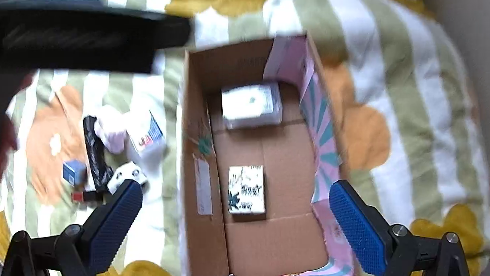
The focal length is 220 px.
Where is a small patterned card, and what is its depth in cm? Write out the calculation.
Position in the image: (246, 190)
Edges: (228, 189), (263, 189)
Size in pixels = 263 - 228 = 35 px
Real size ~ 4.6 cm
Distance from the camera = focal length * real size / size in pixels = 220 * 4.6 / 35 = 28.9 cm
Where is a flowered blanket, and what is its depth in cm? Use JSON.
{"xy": [415, 73], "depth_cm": 30.8}
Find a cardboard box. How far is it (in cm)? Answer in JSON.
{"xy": [263, 240], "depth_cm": 26.7}
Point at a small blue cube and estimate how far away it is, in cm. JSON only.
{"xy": [73, 171], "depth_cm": 32.5}
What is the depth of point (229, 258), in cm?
26.0
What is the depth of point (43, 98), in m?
0.422
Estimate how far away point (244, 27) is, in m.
0.371
